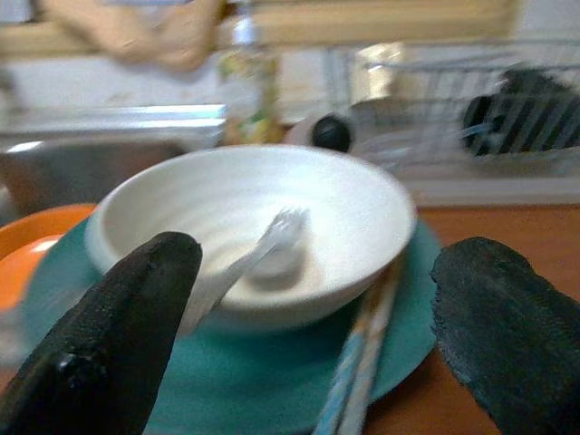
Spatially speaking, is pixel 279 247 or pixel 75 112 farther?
pixel 75 112

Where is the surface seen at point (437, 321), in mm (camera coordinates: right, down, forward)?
(37, 27, 92)

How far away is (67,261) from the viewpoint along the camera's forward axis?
226mm

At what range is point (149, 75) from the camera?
58.7 cm

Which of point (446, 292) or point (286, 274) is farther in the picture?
point (286, 274)

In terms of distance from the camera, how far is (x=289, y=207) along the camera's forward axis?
264 millimetres

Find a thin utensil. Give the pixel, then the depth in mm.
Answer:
(367,354), 148 mm

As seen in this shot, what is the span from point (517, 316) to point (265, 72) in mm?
446

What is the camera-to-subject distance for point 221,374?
0.576 ft

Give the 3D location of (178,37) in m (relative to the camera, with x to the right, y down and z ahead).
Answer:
(-0.165, -0.267, 0.545)

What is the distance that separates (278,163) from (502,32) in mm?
508

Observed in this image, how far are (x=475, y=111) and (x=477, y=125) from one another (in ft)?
0.047

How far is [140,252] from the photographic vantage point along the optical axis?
3.19 inches

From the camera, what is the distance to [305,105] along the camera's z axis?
0.584 meters

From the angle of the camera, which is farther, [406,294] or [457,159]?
[457,159]

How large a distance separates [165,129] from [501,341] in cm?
58.0

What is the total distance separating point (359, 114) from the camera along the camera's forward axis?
0.498 meters

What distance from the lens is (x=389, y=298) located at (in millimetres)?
175
